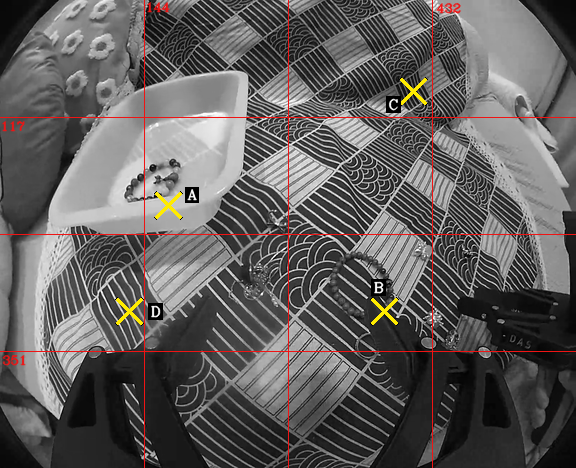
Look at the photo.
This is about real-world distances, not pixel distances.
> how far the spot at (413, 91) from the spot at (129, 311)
My estimate is 576 mm.
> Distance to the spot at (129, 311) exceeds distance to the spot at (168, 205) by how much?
by 24 mm
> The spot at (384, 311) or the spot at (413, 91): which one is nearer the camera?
I'd say the spot at (384, 311).
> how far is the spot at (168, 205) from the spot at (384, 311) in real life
approx 140 mm
